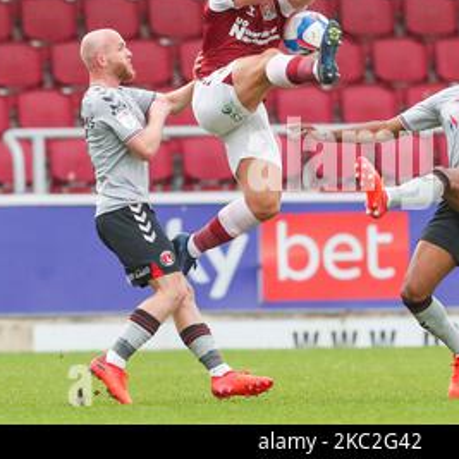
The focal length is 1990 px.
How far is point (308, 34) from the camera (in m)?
9.33
